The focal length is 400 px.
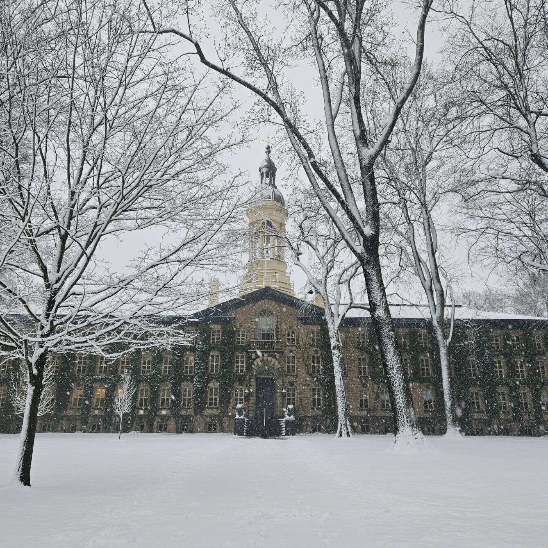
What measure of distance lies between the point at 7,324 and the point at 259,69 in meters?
8.81

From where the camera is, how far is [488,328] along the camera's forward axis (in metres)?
31.0

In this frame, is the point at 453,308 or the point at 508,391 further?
the point at 508,391

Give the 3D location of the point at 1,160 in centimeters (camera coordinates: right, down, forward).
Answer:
(-412, -171, 618)

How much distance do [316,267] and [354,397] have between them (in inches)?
538

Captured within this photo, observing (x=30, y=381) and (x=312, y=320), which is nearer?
(x=30, y=381)

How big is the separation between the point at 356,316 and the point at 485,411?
1164 cm

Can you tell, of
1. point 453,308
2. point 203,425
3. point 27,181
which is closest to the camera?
point 27,181

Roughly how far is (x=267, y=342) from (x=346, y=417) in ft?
38.5

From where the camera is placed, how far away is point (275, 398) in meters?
29.4

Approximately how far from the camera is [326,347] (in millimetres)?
30652

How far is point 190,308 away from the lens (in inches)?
286

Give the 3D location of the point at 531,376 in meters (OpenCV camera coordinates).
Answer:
(19.56, 7.78, 30.22)

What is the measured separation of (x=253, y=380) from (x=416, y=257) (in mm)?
16764

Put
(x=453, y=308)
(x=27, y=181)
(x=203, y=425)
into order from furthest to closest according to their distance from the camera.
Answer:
(x=203, y=425) → (x=453, y=308) → (x=27, y=181)

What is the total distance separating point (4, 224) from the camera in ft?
18.1

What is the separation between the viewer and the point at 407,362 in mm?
30691

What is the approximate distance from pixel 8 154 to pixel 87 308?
271cm

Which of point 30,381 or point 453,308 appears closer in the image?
point 30,381

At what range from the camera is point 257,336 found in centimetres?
3075

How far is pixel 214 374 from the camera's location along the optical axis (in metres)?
30.1

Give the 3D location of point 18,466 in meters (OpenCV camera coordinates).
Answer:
(-3.86, 2.90, 6.15)

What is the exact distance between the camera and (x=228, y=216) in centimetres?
672
